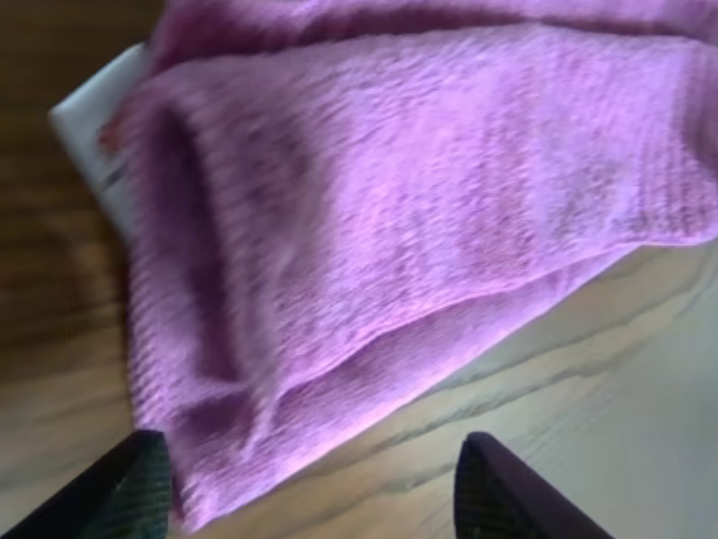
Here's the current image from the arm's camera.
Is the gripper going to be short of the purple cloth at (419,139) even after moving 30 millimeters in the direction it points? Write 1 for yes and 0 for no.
1
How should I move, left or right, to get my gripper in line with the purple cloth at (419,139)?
right
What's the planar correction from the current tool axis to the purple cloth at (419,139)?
right: 28 millimeters and up: 32 millimeters
